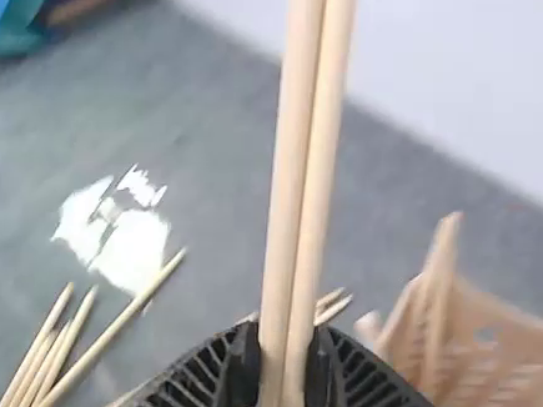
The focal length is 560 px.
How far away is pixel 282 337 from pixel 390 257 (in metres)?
0.313

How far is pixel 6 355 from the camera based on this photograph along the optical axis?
0.367 m

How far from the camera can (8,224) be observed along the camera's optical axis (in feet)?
1.395

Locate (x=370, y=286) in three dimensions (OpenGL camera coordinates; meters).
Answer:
(0.072, -0.060, -0.402)

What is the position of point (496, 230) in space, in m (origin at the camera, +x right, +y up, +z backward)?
(0.180, -0.021, -0.436)

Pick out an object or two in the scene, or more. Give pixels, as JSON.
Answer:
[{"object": "beige basket", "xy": [482, 351]}]

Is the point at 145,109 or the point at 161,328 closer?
the point at 161,328

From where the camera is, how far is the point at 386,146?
486 millimetres

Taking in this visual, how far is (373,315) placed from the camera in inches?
13.84

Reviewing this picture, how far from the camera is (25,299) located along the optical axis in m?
0.390

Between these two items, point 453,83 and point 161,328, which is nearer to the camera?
point 161,328

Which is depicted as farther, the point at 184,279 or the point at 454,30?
the point at 454,30

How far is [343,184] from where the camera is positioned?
45.9 cm

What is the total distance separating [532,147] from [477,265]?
0.425ft

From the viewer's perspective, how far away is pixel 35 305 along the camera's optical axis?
15.28 inches

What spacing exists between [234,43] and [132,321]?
0.297 metres

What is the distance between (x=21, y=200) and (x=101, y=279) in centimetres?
9.4

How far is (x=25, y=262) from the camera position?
407 millimetres
